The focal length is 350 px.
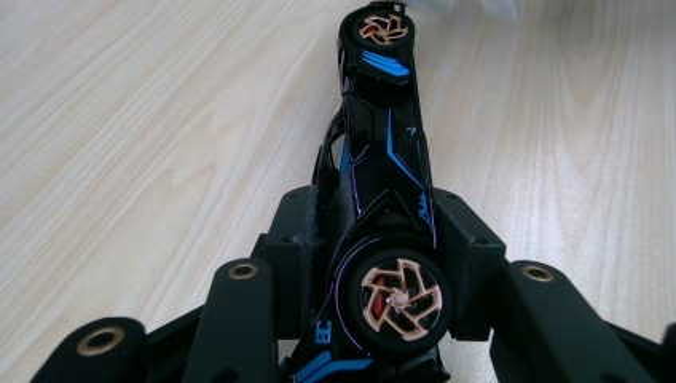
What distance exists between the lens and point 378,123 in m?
0.095

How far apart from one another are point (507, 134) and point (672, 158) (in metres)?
0.070

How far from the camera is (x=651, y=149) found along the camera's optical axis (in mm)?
158

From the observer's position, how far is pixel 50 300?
148 mm

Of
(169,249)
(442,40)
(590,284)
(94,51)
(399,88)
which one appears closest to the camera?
(399,88)

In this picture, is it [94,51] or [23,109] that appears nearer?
[23,109]

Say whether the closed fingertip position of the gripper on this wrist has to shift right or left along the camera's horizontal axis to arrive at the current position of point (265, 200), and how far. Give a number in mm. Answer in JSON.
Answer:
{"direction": "left", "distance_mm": 44}

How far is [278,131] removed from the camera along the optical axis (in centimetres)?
18.6

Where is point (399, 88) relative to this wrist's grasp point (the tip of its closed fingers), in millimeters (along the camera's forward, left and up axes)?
(-13, -8, 37)

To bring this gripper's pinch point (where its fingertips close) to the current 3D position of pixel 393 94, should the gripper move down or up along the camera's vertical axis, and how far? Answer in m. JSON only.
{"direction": "up", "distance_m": 0.035}

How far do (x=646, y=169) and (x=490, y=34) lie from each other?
0.369 feet

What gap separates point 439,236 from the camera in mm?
80

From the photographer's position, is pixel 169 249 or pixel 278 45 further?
pixel 278 45

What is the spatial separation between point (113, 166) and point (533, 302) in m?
0.200

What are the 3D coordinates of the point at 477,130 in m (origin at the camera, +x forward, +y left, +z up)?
(0.174, -0.070, 0.031)

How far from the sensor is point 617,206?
0.145m

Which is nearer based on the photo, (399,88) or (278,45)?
(399,88)

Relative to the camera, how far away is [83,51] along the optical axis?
0.241 metres

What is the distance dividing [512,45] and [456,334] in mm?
191

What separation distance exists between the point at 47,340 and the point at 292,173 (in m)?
0.122

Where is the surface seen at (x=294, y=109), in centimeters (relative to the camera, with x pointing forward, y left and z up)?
(19.3, 2.4, 4.6)

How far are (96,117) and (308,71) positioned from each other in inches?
5.10

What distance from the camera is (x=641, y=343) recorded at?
0.060 m

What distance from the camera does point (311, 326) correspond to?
0.246 feet

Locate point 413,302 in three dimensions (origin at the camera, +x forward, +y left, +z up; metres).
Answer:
(0.069, -0.015, -0.022)

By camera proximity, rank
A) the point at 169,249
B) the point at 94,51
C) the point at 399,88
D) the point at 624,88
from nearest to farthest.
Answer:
the point at 399,88
the point at 169,249
the point at 624,88
the point at 94,51

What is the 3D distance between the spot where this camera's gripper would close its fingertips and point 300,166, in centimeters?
6.8
